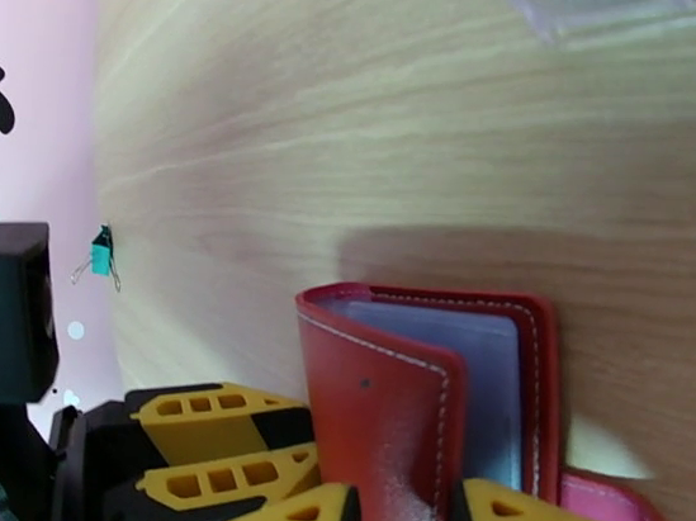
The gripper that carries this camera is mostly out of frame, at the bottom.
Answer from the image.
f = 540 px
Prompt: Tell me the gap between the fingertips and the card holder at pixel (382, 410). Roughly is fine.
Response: 2cm.

